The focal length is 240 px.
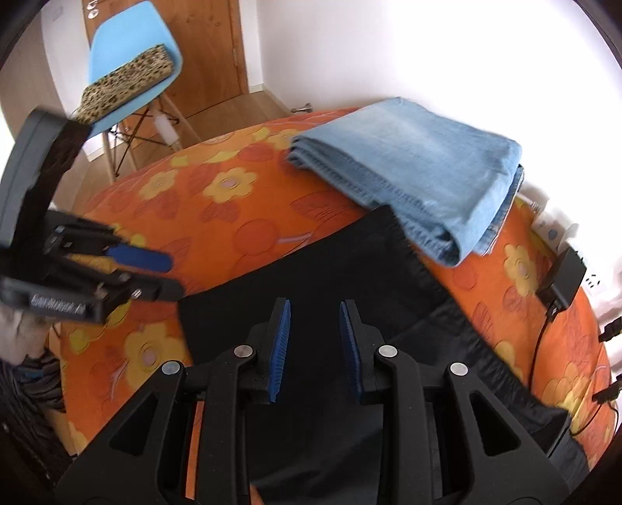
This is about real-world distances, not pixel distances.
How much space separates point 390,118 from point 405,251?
20.1 centimetres

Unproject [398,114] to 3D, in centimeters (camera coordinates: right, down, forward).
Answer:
(12.1, -18.8, 28.6)

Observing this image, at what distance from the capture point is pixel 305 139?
0.243 meters

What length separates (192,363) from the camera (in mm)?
141

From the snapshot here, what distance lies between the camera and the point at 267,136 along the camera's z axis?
0.316 metres

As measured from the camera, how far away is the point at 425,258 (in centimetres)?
18.9

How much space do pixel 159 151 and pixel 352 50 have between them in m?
0.959

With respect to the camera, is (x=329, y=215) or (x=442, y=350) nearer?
(x=442, y=350)

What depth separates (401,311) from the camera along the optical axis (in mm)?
157

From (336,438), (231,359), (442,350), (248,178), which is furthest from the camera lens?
(248,178)

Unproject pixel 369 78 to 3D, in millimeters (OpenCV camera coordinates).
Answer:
(128, -380, 430)

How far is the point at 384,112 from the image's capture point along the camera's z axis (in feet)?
0.945

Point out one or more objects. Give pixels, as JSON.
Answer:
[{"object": "blue chair", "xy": [130, 37]}]

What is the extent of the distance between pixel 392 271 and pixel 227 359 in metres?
0.139

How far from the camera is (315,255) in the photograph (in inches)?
7.49

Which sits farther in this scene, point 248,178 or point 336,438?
point 248,178

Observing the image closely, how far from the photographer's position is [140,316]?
0.160m

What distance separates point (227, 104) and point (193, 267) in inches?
54.08
